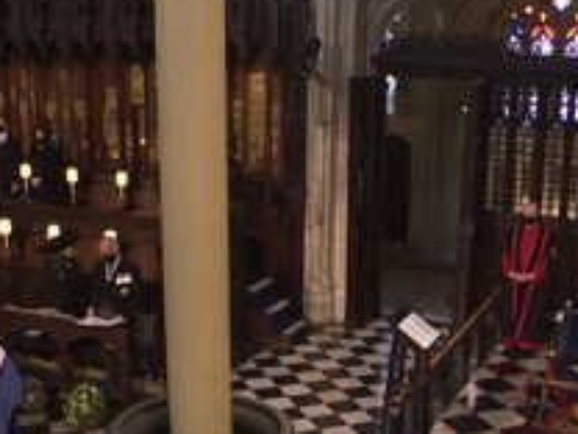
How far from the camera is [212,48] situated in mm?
1281

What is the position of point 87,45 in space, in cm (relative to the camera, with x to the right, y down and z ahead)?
(-254, -213, 1256)

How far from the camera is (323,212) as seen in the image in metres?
11.8

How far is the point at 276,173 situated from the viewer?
12045mm

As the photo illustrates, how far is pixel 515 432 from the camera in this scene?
8522 millimetres

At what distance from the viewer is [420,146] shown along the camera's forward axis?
15114mm

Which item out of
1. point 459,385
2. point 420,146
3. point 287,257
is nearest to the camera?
point 459,385

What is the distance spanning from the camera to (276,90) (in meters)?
11.9

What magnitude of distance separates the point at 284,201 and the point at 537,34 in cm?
461

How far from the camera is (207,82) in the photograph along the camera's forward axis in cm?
127

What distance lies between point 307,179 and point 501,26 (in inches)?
174

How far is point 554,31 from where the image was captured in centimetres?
1374

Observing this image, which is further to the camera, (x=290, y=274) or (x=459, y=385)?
(x=290, y=274)

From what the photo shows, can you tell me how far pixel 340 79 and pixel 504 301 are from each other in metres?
3.15

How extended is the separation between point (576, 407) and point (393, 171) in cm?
826

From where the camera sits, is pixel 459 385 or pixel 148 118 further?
pixel 148 118

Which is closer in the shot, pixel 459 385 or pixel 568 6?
pixel 459 385

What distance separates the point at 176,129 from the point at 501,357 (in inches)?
390

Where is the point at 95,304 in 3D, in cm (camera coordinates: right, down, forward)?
(-188, 86, 953)

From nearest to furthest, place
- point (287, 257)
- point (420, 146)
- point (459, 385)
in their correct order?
1. point (459, 385)
2. point (287, 257)
3. point (420, 146)

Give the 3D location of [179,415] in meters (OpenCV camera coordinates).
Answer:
(-0.15, 0.27, 1.32)

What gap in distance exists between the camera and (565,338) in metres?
7.88

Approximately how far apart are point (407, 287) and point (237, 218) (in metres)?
4.32
